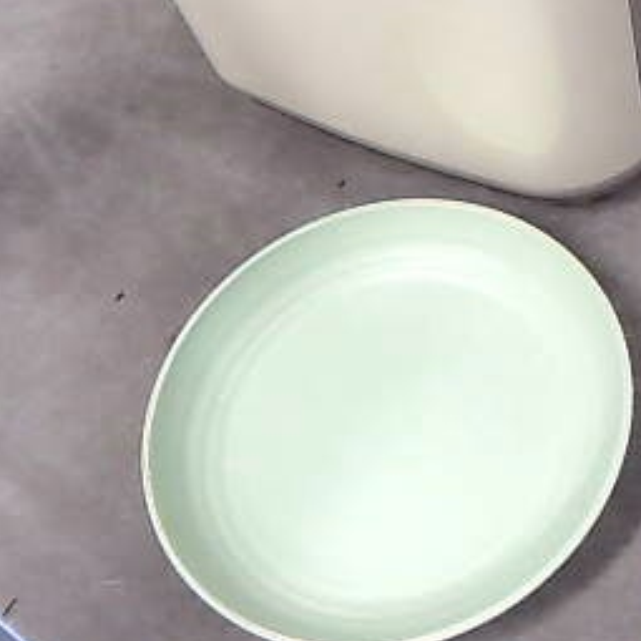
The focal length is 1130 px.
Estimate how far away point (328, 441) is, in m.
0.467
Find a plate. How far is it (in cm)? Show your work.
Pixel: (388, 421)
Endpoints: (147, 427), (629, 427)
Span in the image = 629 - 147 = 482 px
True span ≈ 19.6 cm
Distance = focal length * true span / span in the image = 1130 * 19.6 / 482 = 46.0 cm
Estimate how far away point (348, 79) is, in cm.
47.7
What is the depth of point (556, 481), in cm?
41.7
